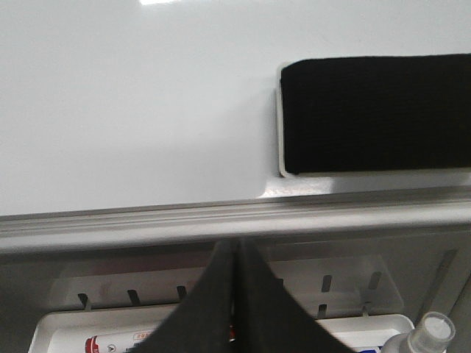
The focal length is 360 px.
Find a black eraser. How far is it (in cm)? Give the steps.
Position in the image: (376, 113)
Opposite edges: (372, 57), (377, 170)
Size in pixels = sqrt((377 - 372)**2 + (170 - 57)**2) = 113 px
Real size ~ 5.2 cm
Depth = focal length * real size / size in pixels = 360 * 5.2 / 113 = 16.6 cm
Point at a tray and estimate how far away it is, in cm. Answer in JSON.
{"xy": [59, 326], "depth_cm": 29.5}
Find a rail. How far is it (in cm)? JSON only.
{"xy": [235, 218], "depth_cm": 19.1}
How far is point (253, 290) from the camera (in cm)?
8.3
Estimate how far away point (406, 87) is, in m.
0.165
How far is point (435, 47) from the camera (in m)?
0.197
